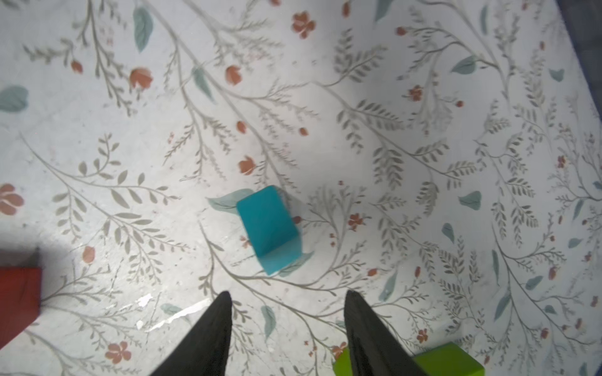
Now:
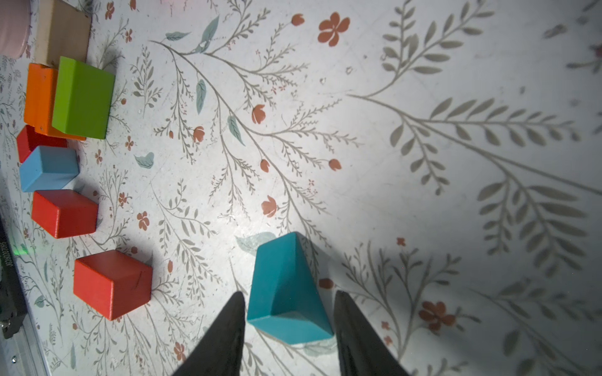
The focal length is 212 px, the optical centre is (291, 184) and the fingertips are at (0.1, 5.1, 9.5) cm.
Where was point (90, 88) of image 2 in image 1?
out of view
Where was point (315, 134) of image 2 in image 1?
[289, 106]
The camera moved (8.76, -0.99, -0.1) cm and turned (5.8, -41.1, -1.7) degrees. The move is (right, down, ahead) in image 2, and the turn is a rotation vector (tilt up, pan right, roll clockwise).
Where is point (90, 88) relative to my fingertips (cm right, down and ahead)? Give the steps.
Match in image 1: out of view, so can't triangulate
Estimated depth: about 19.1 cm
Right of the camera: about -18.2 cm
Down from the camera: about -8.1 cm
Offset = (right, down, depth) - fingertips = (-18.2, -8.1, 19.1) - (0.1, 5.1, 9.5) = (-18.3, -13.2, 9.6) cm
Between the fingers? no
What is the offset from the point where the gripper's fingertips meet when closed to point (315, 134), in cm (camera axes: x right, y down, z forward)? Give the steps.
Match in image 1: (289, 106)
Lens distortion: small
With the camera's turn undone = (289, 106) rotated by (-5.8, 41.1, 1.7) degrees = (472, 113)
Parallax in x = 472 - 315 = 157 px
Pixels from centre = 472 - 291 = 181 px
Depth = (focal length * move right - pixels from centre * move ahead) / parallax = (212 * 8.76 - 181 * (-0.1)) / 157 = (1857.12 - (-18.1)) / 157 = 1875.22 / 157 = 11.9 cm
Right of the camera: about 1.4 cm
Down from the camera: about -2.6 cm
Offset = (right, down, depth) - fingertips = (1.4, -2.6, 11.9) - (0.1, 5.1, 9.5) = (1.3, -7.7, 2.4) cm
Between the fingers? no
